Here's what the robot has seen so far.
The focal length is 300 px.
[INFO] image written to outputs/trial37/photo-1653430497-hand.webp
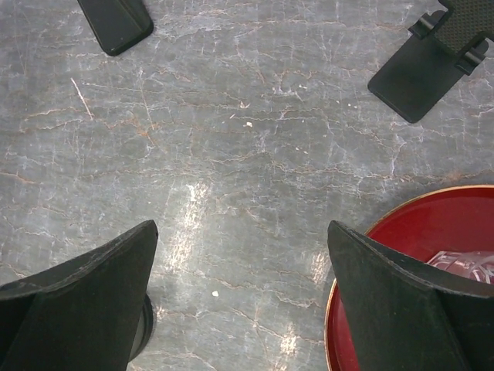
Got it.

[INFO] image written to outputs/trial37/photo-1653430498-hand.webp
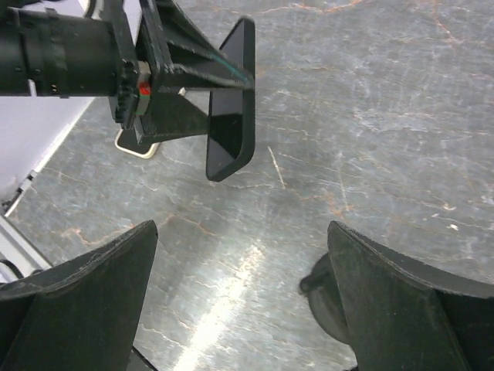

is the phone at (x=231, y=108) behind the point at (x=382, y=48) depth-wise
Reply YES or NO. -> NO
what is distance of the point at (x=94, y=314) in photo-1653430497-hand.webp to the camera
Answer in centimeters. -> Looks like 8.8 cm.
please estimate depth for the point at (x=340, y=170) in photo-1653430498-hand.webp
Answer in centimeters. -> Close to 41.0 cm.
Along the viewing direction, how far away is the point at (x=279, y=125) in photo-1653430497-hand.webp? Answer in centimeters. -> Depth: 35.5 cm.
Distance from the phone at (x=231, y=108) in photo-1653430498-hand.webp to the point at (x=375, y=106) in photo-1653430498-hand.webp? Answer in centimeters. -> Straight line: 25.7 cm.
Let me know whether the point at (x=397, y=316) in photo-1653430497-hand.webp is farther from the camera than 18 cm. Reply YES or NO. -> NO
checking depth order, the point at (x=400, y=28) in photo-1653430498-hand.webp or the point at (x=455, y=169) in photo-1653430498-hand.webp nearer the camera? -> The point at (x=455, y=169) in photo-1653430498-hand.webp, I think.
